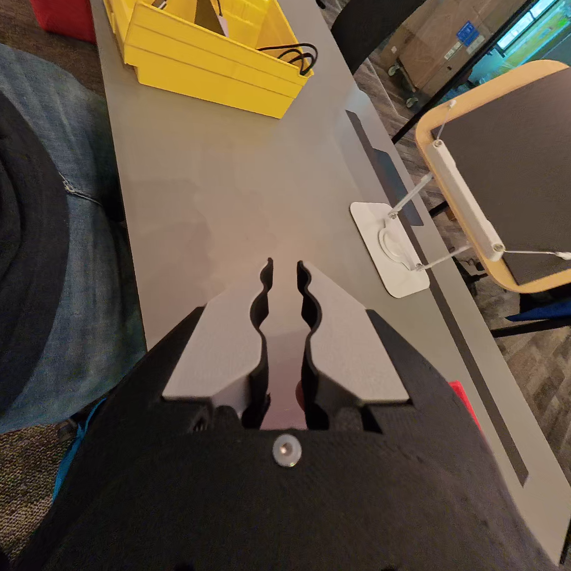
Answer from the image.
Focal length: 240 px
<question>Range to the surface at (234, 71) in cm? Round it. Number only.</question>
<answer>39</answer>
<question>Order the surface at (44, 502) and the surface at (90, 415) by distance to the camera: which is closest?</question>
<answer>surface at (90, 415)</answer>
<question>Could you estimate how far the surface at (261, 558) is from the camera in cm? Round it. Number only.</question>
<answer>4</answer>
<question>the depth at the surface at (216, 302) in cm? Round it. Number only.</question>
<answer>10</answer>
